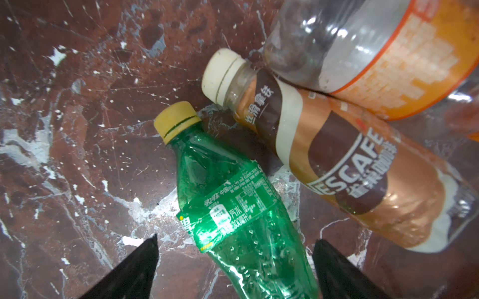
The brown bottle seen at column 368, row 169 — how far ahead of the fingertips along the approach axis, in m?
roughly 0.010 metres
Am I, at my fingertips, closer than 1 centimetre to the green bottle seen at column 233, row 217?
no
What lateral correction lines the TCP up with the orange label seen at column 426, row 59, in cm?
right: 8.5 centimetres
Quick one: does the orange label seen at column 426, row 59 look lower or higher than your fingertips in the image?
higher
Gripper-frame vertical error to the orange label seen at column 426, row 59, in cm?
up: 8.8 centimetres
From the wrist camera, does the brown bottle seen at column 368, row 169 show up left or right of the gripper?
right
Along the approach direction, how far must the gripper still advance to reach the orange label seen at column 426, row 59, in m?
roughly 0.022 metres
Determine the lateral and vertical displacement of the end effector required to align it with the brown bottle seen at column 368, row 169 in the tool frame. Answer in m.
right: 0.068 metres; up: 0.041 metres
